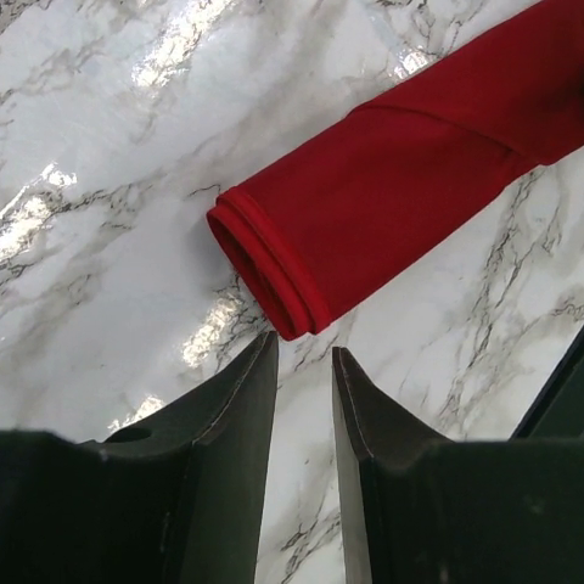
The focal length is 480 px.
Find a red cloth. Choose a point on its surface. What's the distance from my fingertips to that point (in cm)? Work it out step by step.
Where the fingertips would meet: pixel (299, 358), depth: about 14.9 cm
Red cloth: pixel (336, 218), depth: about 20.5 cm
Ahead = object depth - fingertip depth = 20.5 - 14.9 = 5.6 cm
Right of the fingertips: about 1.4 cm
Down from the fingertips: about -5.3 cm
Distance = sqrt(ahead^2 + right^2 + down^2) = sqrt(5.6^2 + 1.4^2 + (-5.3)^2) = 7.8 cm
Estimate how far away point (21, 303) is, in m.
0.188
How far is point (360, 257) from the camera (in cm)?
21.1
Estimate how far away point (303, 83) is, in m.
0.218
